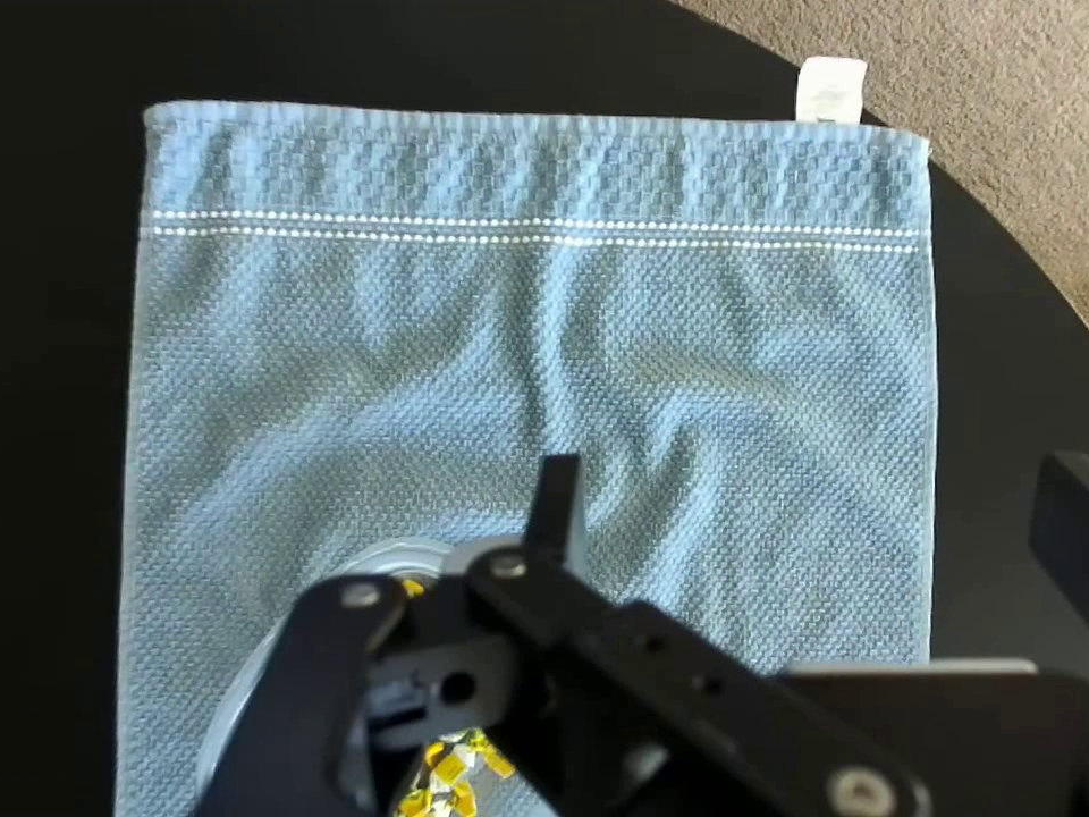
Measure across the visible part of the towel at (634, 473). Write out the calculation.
True span ~ 40.9 cm
Edges: (127, 458), (933, 483)
Span in the image = sqrt((933 - 127)**2 + (483 - 458)**2) = 806 px
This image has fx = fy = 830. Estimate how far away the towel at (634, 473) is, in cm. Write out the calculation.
Distance from the camera = focal length * true span / span in the image = 830 * 40.9 / 806 = 42.1 cm
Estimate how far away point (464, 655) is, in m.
0.11
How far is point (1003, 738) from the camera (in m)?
0.09
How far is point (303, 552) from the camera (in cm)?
41.5
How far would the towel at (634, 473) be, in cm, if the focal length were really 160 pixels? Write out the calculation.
Distance from the camera = focal length * true span / span in the image = 160 * 40.9 / 806 = 8.1 cm
